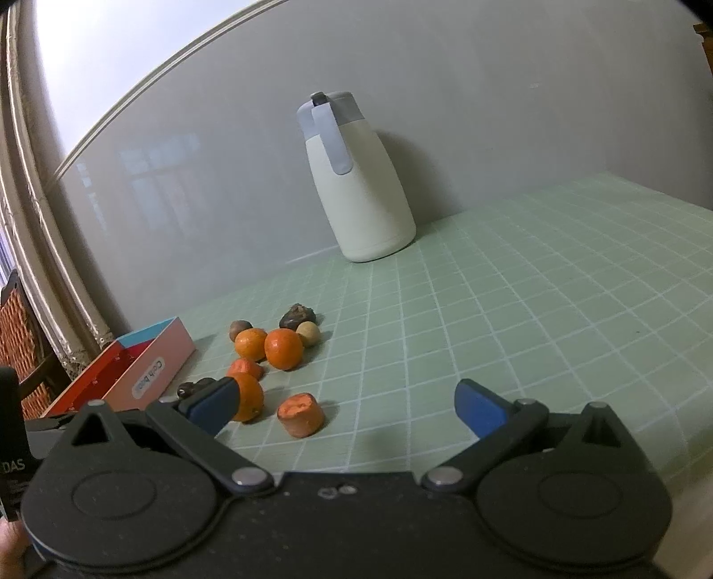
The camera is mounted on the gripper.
**closer one? the carrot stub / the white thermos jug**
The carrot stub.

**Work out how far the big orange at (283, 344) is from the camera's viewpoint. A rough figure will do. Write numbers in words.**
Thirty centimetres.

**open gripper how much for the big orange at (283, 344)? A rough figure will do. Write numbers in words.**
Four centimetres.

